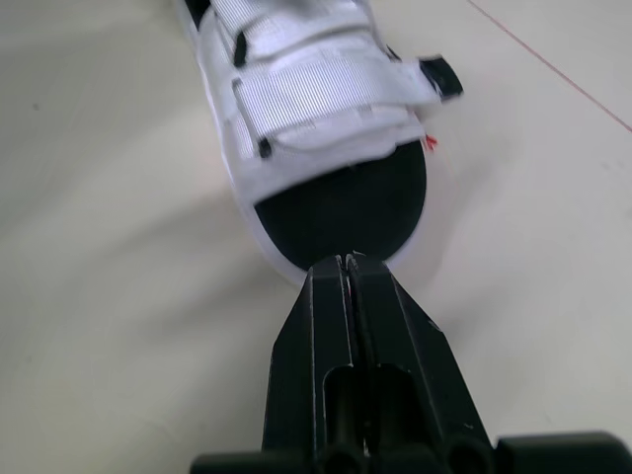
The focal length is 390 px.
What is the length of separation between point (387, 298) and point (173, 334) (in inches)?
4.55

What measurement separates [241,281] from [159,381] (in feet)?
0.17

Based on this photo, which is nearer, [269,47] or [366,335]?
[366,335]

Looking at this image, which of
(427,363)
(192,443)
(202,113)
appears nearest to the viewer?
(427,363)

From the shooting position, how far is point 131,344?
6.06 inches

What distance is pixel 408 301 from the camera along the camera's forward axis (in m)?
0.07

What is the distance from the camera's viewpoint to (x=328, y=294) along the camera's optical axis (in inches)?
2.95

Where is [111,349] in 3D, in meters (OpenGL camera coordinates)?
(-0.082, -0.044, -0.152)

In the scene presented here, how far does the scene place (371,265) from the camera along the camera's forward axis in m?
0.08

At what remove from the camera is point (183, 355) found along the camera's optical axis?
6.11 inches

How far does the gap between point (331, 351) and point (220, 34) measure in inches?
6.23

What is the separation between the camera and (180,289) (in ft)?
0.54

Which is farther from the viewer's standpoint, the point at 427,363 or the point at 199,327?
the point at 199,327

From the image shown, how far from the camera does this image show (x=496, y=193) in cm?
21.3

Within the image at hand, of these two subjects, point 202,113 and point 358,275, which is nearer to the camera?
point 358,275

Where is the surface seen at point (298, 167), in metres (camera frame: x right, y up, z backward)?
(-0.008, 0.028, -0.154)

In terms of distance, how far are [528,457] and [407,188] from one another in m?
0.13

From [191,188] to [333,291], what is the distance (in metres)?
0.13

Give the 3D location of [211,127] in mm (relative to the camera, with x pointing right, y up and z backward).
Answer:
(-54, 57, -198)

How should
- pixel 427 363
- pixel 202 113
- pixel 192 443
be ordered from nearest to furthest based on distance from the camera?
pixel 427 363
pixel 192 443
pixel 202 113

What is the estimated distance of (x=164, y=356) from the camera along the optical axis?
15.4 cm

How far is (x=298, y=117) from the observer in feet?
0.47
